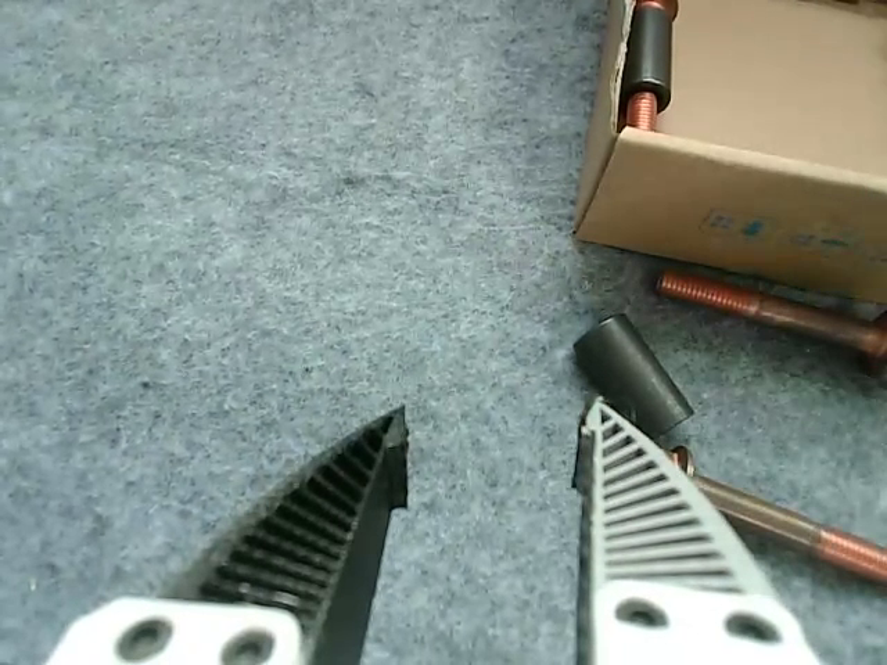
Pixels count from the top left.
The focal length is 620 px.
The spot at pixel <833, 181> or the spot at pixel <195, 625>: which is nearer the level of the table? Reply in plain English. Of the spot at pixel <833, 181> and the spot at pixel <195, 625>, the spot at pixel <833, 181> is lower.
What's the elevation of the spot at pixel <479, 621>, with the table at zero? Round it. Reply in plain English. Measured up from the table, the spot at pixel <479, 621> is at 0 cm.
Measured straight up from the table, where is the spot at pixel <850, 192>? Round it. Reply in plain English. Relative to the table, the height of the spot at pixel <850, 192> is 5 cm.
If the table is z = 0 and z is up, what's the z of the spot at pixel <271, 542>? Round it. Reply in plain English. Measured up from the table, the spot at pixel <271, 542> is at 8 cm.
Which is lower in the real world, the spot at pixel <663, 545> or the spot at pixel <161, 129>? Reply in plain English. Of the spot at pixel <663, 545> and the spot at pixel <161, 129>, the spot at pixel <161, 129> is lower.
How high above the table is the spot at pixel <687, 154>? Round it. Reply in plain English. Relative to the table, the height of the spot at pixel <687, 154> is 5 cm.
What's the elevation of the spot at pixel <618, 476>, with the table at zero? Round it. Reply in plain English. Measured up from the table, the spot at pixel <618, 476> is at 7 cm.
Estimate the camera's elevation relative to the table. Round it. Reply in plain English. The camera is 18 cm above the table.
